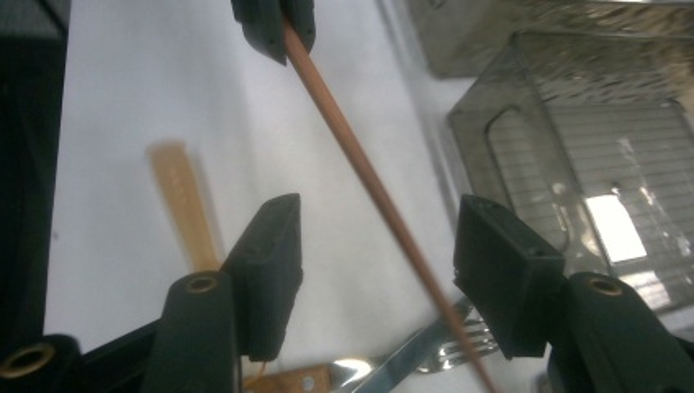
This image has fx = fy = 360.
Of pixel (362, 357) and pixel (192, 59), nearest the camera position is pixel (362, 357).
Of pixel (121, 49) and pixel (316, 27), the one sitting further away is pixel (316, 27).
The segment joining pixel (221, 192) and pixel (362, 357) has a length of 5 inches.
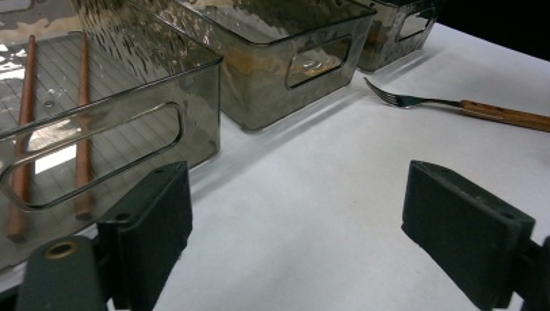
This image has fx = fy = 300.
Of pixel (146, 254) and pixel (343, 99), nearest the camera position is pixel (146, 254).
Of pixel (355, 177) and pixel (290, 122), the one sitting further away is pixel (290, 122).
The segment joining pixel (146, 254) and pixel (355, 177) has a length of 7 inches.
